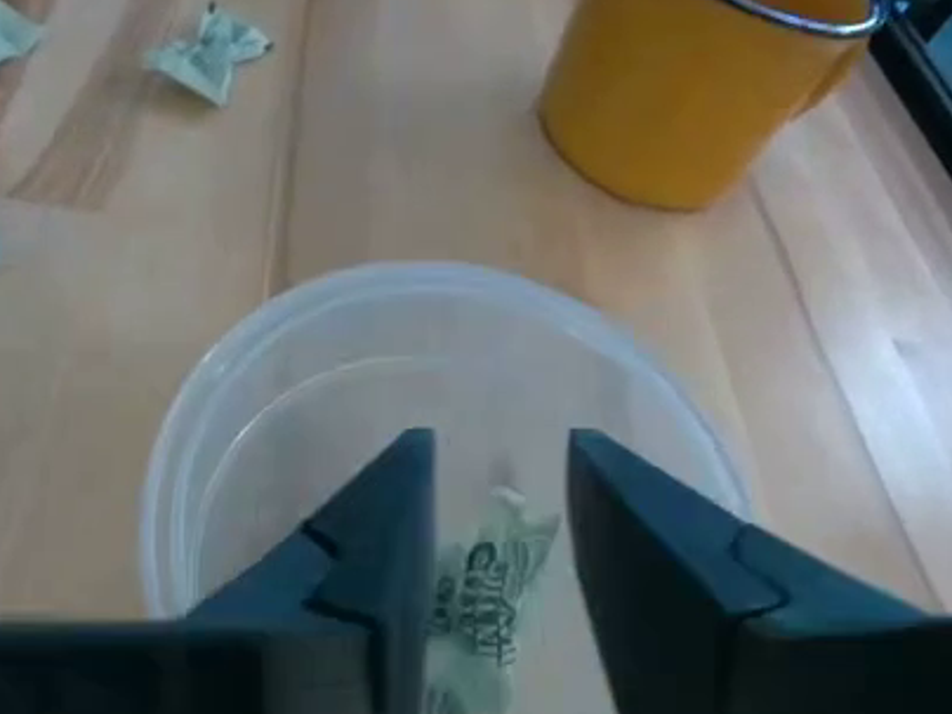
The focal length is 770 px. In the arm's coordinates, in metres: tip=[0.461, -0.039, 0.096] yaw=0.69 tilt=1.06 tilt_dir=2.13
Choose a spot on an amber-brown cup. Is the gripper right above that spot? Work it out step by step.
Amber-brown cup: pixel (698, 50)
Spot straight below the gripper: (393, 676)
Gap right in the picture ≈ 0.086 m
Gap up in the picture ≈ 0.190 m
Picture right, in the arm's axes = (cos(yaw), sin(yaw)) = (cos(0.69), sin(0.69)) = (0.771, 0.637)
Picture up, in the arm's axes = (-sin(yaw), cos(yaw)) = (-0.637, 0.771)
Move = gap right × picture right + gap up × picture up = 0.086 × (0.771, 0.637) + 0.190 × (-0.637, 0.771) = (-0.055, 0.201) m
Target = tip + move = (0.461, -0.039) + (-0.055, 0.201) = (0.406, 0.162) m
Length of the move = √((-0.055)² + 0.201²) = 0.208 m
Lined up (within 0.02 m)? 0.208 ≥ 0.02, so no
